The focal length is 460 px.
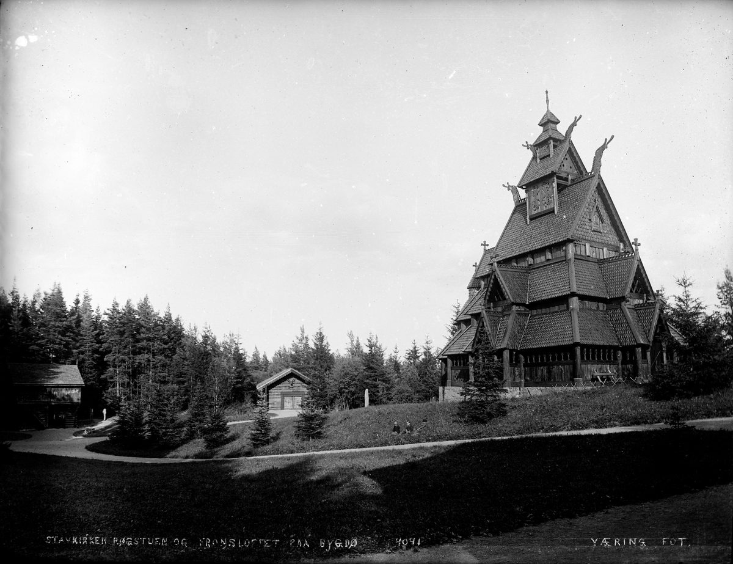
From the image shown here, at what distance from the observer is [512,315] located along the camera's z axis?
98.2 feet

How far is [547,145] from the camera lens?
111ft

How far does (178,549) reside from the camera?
28.5 ft

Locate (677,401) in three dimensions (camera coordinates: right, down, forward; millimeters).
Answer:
(12781, 4917, 18938)

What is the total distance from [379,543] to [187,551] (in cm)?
360

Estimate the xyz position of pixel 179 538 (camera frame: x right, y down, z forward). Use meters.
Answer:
(-3.71, 5.10, 9.17)

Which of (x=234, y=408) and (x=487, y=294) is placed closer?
(x=487, y=294)

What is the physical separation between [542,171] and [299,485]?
2747 centimetres

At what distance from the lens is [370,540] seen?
911cm

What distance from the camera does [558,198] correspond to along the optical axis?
3241 cm

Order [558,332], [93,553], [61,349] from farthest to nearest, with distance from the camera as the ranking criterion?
1. [61,349]
2. [558,332]
3. [93,553]

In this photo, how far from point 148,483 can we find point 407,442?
1158 centimetres

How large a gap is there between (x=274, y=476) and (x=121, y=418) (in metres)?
20.5

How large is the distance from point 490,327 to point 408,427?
9075 millimetres

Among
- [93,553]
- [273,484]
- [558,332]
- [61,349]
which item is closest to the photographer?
[93,553]

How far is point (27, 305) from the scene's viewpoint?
32.6 metres

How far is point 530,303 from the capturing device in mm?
30516

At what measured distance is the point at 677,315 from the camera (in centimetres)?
2033

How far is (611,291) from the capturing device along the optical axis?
28.7 metres

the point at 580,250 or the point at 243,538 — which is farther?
the point at 580,250

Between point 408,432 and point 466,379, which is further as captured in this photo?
point 466,379

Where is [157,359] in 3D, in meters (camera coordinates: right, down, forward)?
(-22.58, 8.40, 49.91)

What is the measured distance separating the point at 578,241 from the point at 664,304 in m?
6.54
